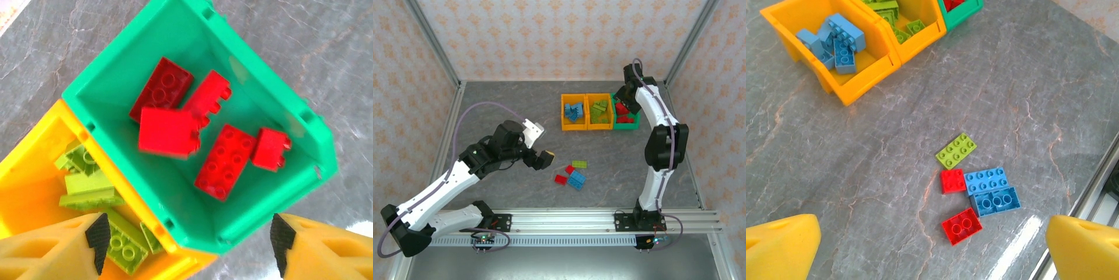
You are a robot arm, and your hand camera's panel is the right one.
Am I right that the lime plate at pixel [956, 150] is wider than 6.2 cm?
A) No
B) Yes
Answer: A)
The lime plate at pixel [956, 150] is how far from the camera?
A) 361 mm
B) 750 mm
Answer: A)
